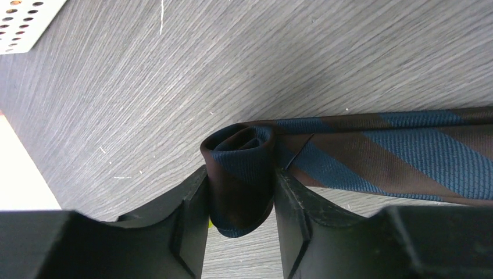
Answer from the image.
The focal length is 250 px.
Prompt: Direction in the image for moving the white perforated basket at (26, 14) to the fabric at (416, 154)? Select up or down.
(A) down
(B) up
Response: A

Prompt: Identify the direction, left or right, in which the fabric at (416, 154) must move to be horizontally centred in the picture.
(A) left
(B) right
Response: A

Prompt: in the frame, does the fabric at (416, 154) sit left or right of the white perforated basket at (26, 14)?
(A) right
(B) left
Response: A

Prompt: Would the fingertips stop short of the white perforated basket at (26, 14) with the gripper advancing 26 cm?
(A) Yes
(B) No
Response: B

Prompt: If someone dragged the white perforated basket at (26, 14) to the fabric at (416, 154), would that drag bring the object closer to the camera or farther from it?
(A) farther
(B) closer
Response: B

